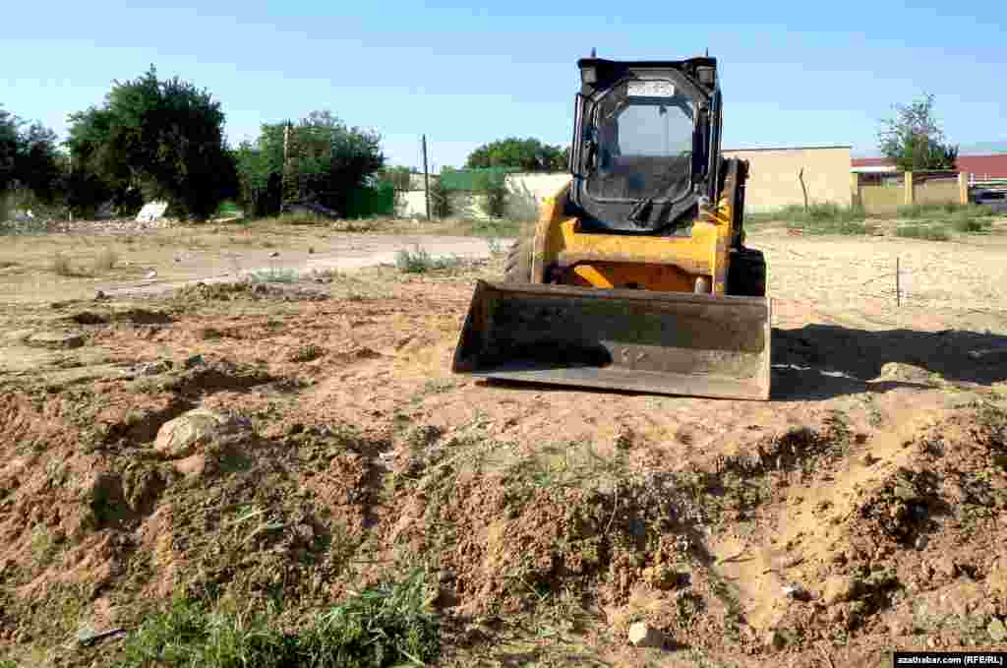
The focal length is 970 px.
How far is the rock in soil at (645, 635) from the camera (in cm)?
415.2
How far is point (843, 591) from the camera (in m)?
4.352
